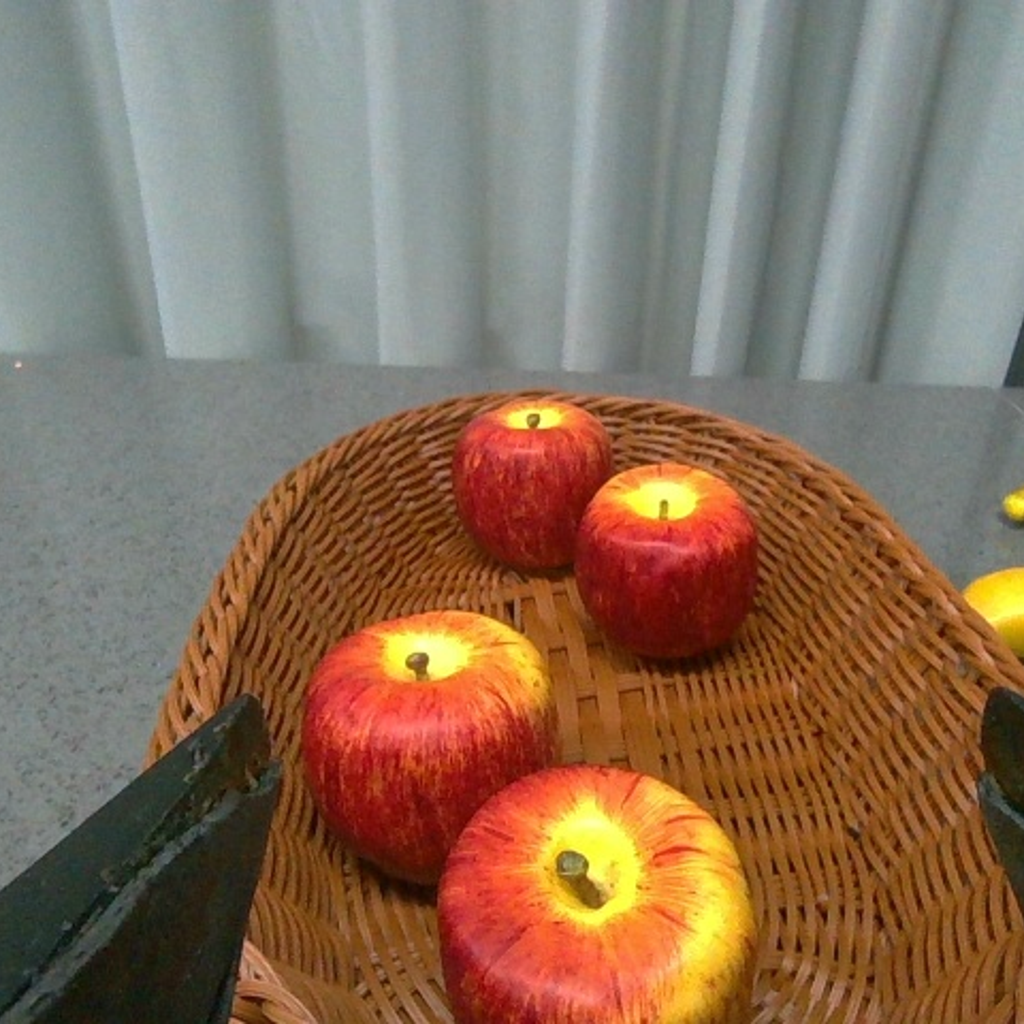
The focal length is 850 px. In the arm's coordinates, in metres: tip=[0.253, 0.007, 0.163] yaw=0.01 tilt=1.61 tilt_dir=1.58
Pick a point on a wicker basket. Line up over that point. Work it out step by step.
Wicker basket: pixel (856, 707)
Where the gripper would land: below the picture
Gap right in the picture ≈ 0.106 m
Gap up in the picture ≈ 0.146 m
Picture right, in the arm's axes = (cos(yaw), sin(yaw)) = (cos(0.01), sin(0.01)) = (1.000, 0.010)
Picture up, in the arm's axes = (-sin(yaw), cos(yaw)) = (-0.010, 1.000)
Move = gap right × picture right + gap up × picture up = 0.106 × (1.000, 0.010) + 0.146 × (-0.010, 1.000) = (0.105, 0.147) m
Goal = tip + move = (0.253, 0.007) + (0.105, 0.147) = (0.358, 0.154) m
Distance to move = √(0.105² + 0.147²) = 0.181 m
Already lined up (within 0.02 m)? 0.181 ≥ 0.02, so no
